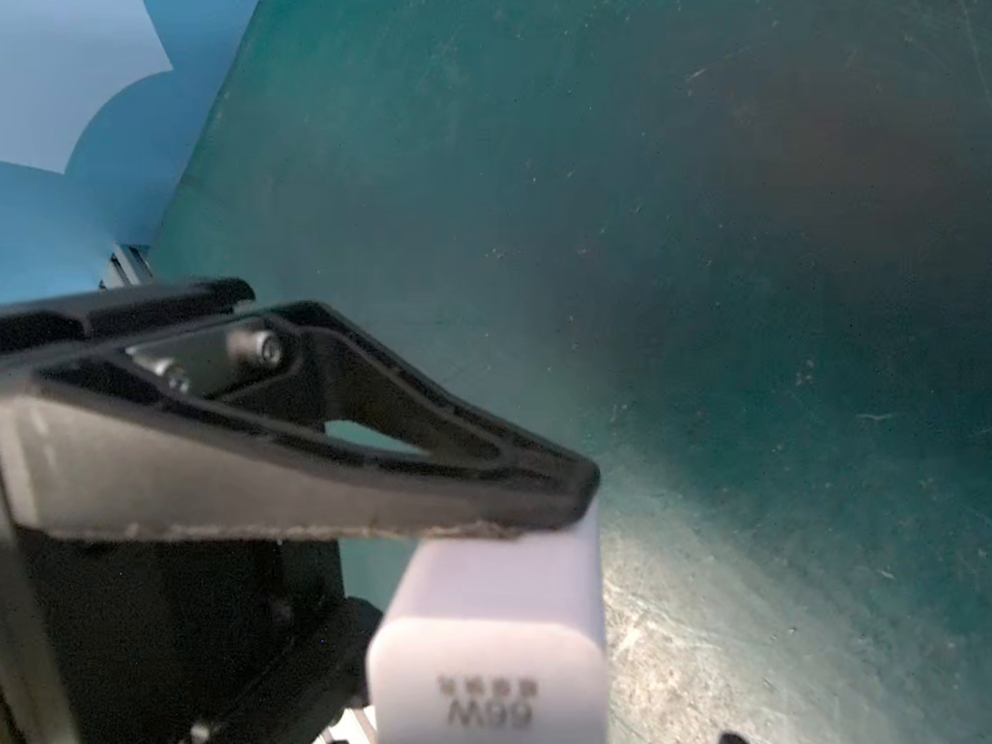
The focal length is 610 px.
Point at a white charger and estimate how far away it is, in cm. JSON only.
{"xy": [486, 653], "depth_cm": 7.1}
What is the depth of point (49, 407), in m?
0.08
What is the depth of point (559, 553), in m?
0.08
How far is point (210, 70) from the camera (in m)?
0.54
